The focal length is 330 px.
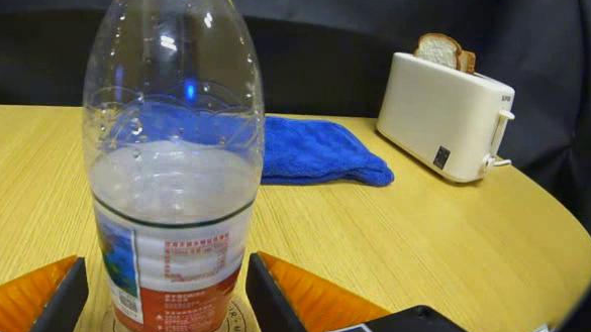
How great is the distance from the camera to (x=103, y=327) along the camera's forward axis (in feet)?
0.44

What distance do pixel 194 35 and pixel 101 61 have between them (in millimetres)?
28

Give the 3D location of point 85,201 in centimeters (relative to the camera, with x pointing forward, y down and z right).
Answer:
(22.9, 3.9, -17.3)

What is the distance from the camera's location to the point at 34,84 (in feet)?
1.20

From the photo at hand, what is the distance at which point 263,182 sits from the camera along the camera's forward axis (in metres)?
0.32

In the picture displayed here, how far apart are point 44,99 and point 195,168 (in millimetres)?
483

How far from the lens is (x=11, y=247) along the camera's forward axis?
150mm

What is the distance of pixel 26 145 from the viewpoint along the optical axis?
0.27 meters

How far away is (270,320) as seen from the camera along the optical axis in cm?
11.8

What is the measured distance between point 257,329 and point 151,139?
14.7 centimetres

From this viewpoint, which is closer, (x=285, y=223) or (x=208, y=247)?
(x=208, y=247)

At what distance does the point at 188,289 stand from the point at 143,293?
0.054 ft

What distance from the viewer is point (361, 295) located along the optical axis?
0.685 ft

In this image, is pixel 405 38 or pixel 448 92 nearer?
pixel 448 92

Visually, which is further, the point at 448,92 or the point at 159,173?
the point at 448,92

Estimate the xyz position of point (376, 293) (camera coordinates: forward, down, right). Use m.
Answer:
(0.212, 0.101, 0.065)

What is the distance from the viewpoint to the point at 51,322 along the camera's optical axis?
75mm
